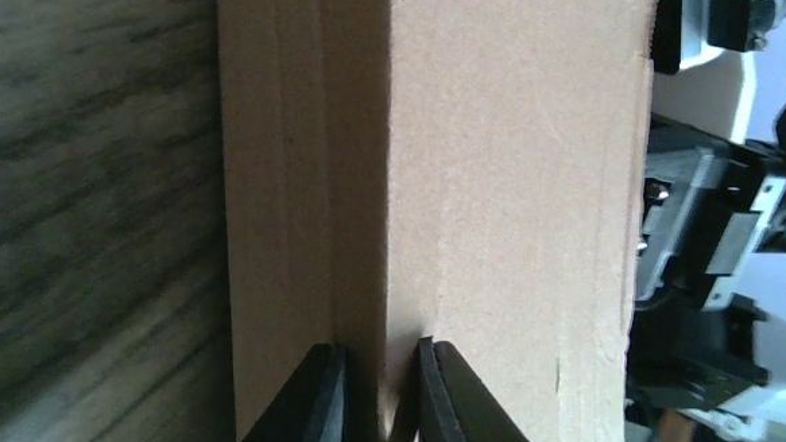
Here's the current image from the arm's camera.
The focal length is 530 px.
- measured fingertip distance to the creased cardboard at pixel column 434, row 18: 62 millimeters
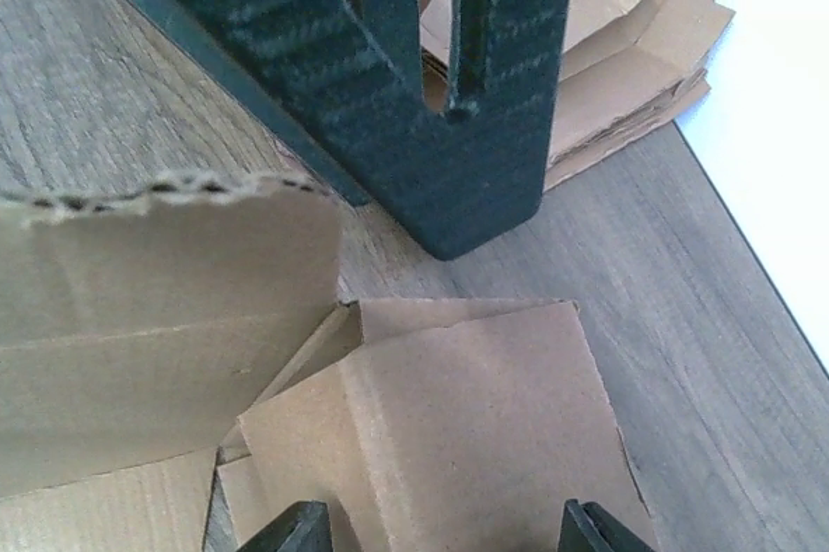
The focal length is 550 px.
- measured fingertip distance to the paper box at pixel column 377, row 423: 24 millimeters
